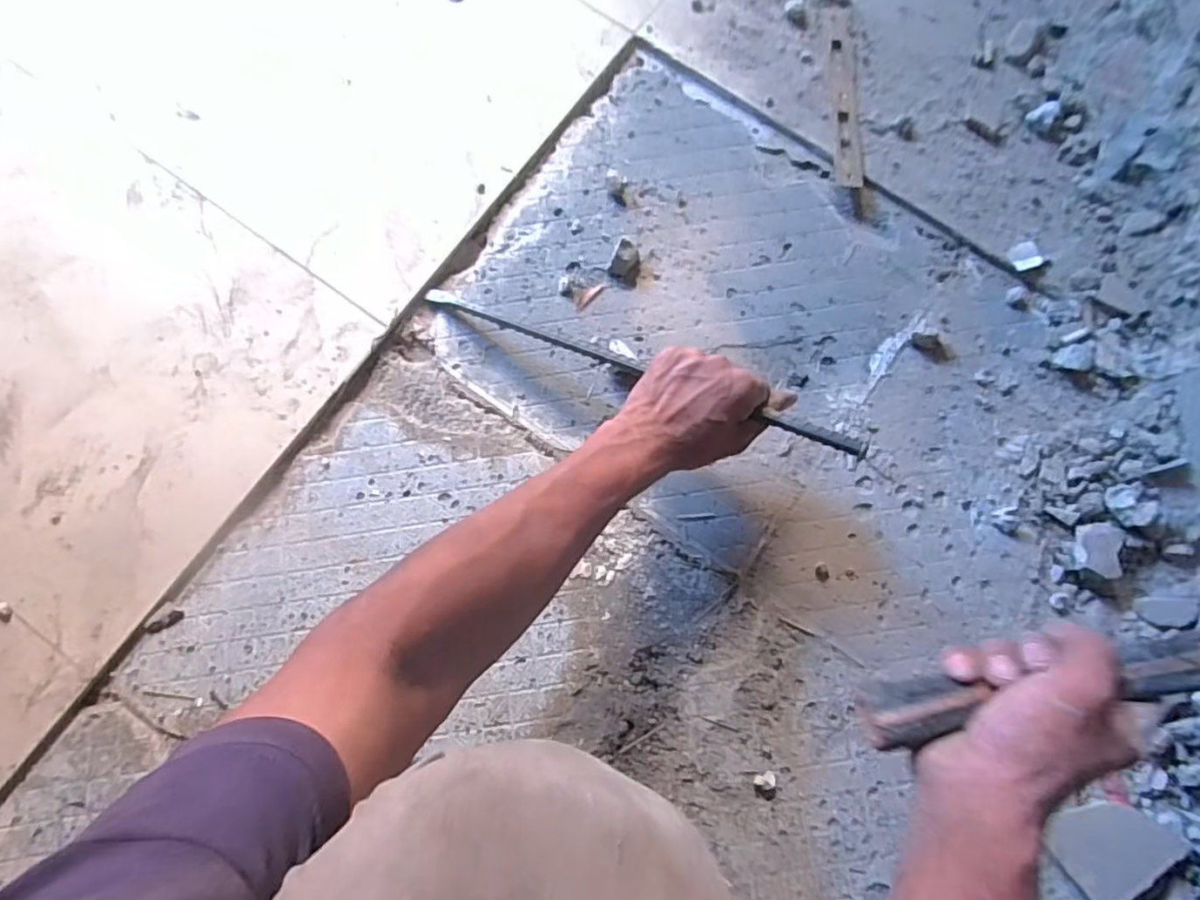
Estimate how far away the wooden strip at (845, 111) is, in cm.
60.6
